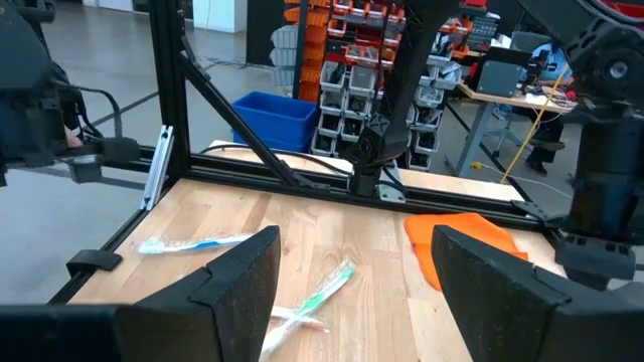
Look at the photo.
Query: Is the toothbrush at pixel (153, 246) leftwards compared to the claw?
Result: yes
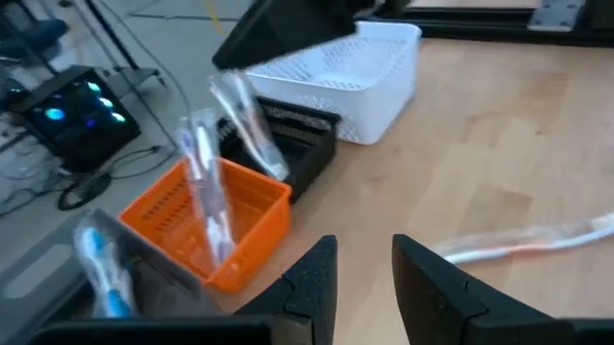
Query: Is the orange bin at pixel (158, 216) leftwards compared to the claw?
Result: yes
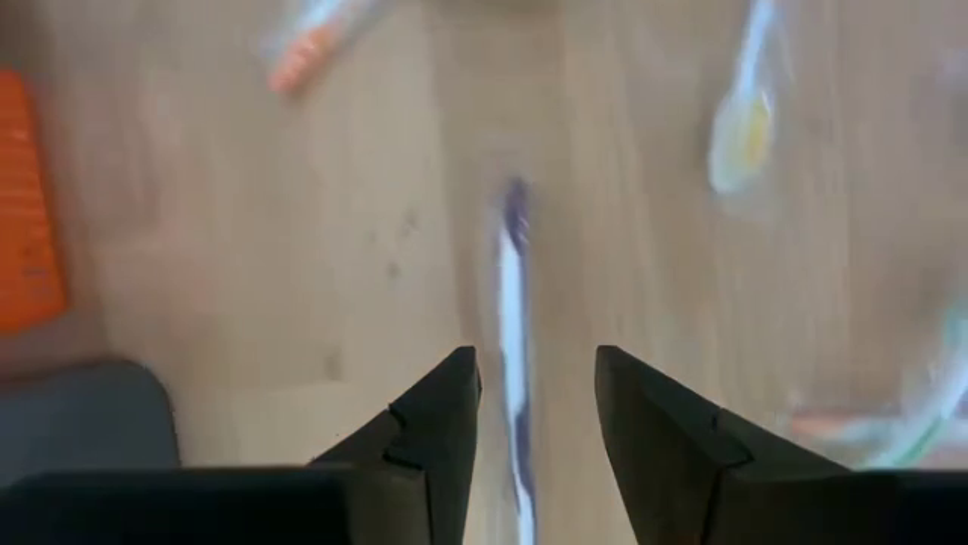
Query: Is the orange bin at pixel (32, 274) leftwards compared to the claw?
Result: yes
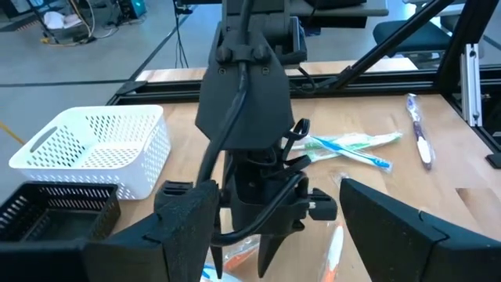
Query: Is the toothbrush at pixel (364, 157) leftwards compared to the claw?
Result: no
